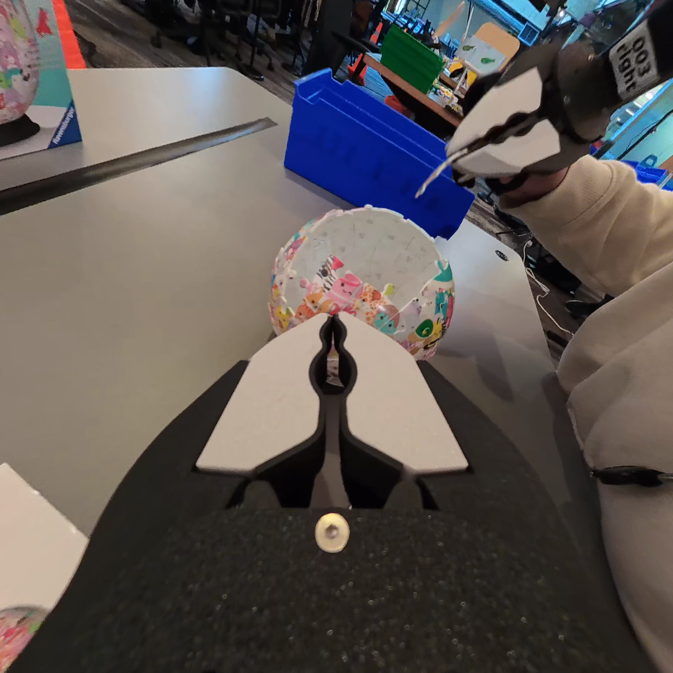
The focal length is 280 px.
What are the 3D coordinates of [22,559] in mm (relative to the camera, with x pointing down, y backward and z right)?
(96, -122, -136)

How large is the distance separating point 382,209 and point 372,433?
0.509 feet

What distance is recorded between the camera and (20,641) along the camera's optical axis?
110mm

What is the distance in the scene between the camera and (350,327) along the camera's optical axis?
113mm

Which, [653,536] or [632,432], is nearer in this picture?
[653,536]

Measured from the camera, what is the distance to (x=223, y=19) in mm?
2536

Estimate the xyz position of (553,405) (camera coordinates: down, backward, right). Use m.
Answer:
(0.087, -0.358, 0.275)

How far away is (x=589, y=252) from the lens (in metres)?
0.34

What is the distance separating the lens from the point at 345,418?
0.07 meters

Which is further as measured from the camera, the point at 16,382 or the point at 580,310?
the point at 580,310

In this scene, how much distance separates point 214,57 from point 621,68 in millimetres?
3412

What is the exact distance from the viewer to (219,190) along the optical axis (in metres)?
0.33

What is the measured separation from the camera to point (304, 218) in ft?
1.22

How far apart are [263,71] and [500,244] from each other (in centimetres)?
347.4

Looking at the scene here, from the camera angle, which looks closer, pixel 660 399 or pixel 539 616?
pixel 539 616

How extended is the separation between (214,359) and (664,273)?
0.44 m

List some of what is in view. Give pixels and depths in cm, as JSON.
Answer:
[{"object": "blue bin", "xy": [364, 145], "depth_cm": 38.0}, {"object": "grey table", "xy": [145, 291], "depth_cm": 21.9}, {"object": "puzzle ball", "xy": [367, 255], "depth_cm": 16.4}]

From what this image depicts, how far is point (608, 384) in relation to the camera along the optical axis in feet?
1.00
